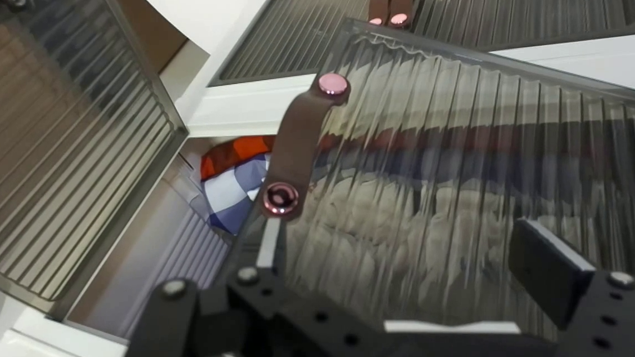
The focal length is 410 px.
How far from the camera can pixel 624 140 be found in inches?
9.06

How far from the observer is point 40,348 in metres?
0.292

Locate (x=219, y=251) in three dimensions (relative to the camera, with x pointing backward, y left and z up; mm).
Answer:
(-542, 130, -97)

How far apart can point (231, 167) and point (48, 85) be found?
8.19 inches

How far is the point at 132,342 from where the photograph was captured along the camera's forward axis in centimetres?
8.9

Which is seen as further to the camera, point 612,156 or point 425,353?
point 612,156

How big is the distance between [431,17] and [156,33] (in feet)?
3.715

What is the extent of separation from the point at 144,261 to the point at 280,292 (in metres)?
0.385

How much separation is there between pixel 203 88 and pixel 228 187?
0.375 feet

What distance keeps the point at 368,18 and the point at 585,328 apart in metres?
0.388

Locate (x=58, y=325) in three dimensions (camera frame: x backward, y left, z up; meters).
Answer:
(-0.300, 0.191, -0.109)

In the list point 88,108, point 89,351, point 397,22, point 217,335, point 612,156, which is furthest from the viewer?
point 397,22

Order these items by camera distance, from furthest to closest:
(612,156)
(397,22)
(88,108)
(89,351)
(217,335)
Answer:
(397,22) > (88,108) > (89,351) > (612,156) > (217,335)

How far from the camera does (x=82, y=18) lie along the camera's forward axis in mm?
298

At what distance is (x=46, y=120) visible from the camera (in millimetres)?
289

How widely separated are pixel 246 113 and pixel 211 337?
0.996ft

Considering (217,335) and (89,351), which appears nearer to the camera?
(217,335)

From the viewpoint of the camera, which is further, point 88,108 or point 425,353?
point 88,108

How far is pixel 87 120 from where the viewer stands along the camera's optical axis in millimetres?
323

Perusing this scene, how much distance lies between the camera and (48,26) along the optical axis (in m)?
0.275

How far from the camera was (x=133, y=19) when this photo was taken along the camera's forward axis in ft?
3.943

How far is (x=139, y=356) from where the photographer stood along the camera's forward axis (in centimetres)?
8.5

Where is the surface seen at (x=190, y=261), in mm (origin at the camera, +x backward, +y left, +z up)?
(-502, 156, -103)
